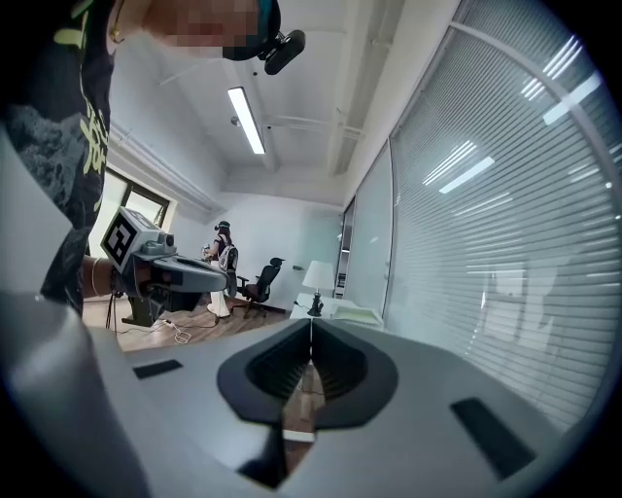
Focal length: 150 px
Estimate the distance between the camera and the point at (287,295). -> Roughly 2.73 m.
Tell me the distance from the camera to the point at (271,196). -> Roughly 3.04 m.
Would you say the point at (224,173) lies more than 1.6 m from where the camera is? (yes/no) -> Yes.
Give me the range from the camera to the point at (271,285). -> Roughly 2.75 m.
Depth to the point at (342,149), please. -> Roughly 2.52 m.
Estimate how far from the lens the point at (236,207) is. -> Roughly 2.94 m.
